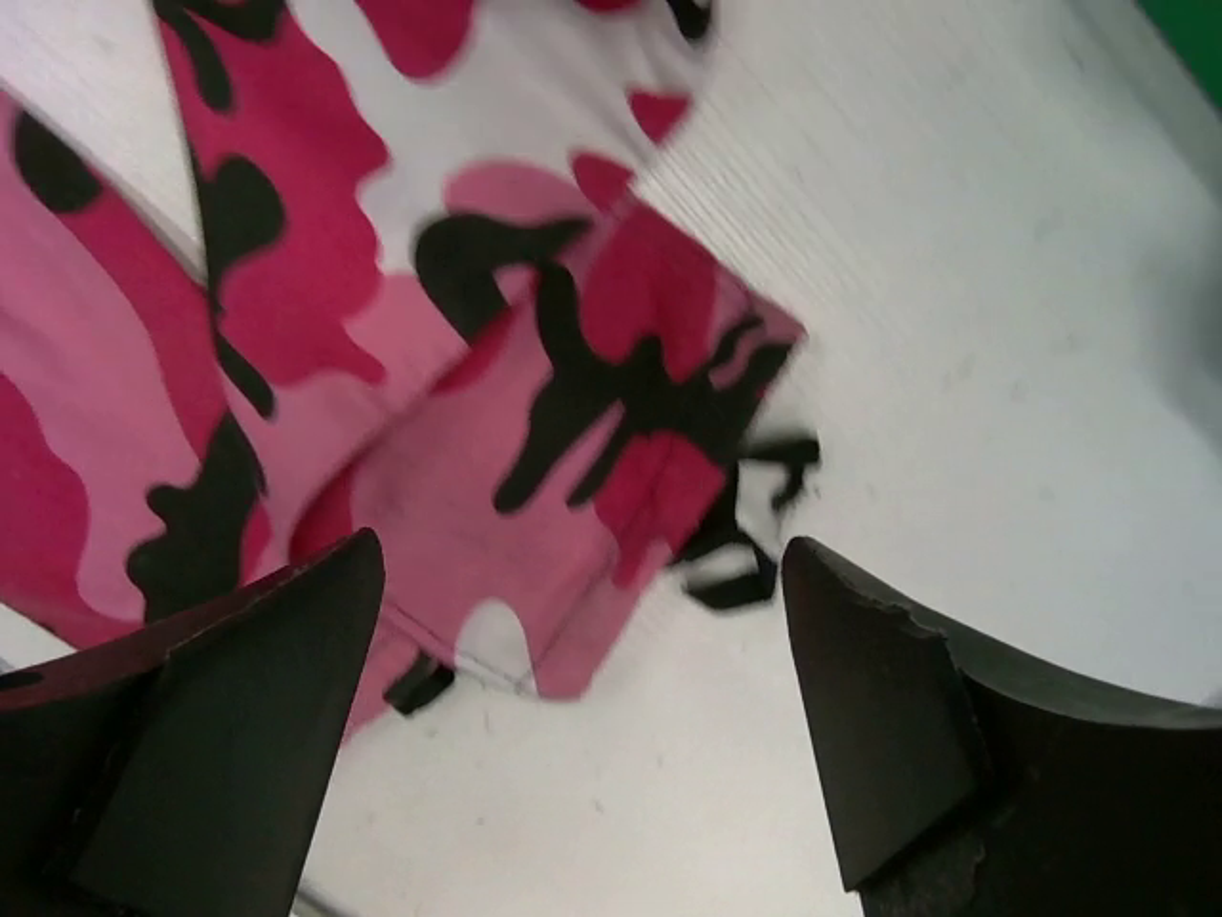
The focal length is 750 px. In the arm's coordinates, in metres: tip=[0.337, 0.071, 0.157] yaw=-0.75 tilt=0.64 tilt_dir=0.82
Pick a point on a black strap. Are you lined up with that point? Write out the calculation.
Black strap: at (716, 532)
Going straight down, the gripper lands at: (595, 423)
Offset right in the picture ≈ 0.049 m
Offset up in the picture ≈ -0.044 m
Picture right, in the arm's axes = (cos(yaw), sin(yaw)) = (cos(-0.75), sin(-0.75)) = (0.732, -0.682)
Picture up, in the arm's axes = (-sin(yaw), cos(yaw)) = (0.682, 0.732)
Move = offset right · picture right + offset up · picture up = 0.049 · (0.732, -0.682) + (-0.044) · (0.682, 0.732) = (0.006, -0.066) m
Goal = tip + move = (0.337, 0.071) + (0.006, -0.066) = (0.343, 0.005) m
Length of the move = √(0.006² + (-0.066)²) = 0.066 m
Lined up (within 0.02 m)? 0.066 ≥ 0.02, so no
